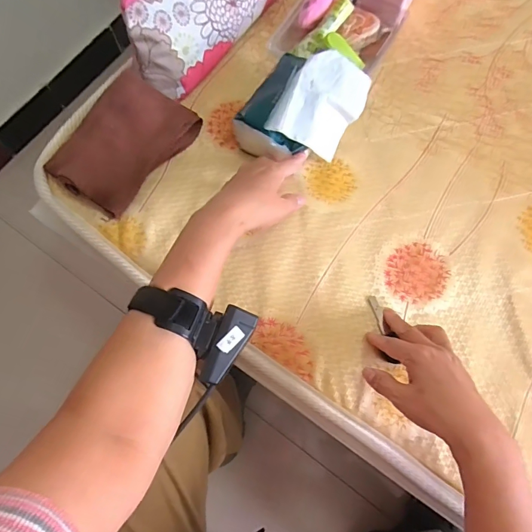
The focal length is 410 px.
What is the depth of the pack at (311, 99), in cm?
46.9
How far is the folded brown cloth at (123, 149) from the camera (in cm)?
47.2
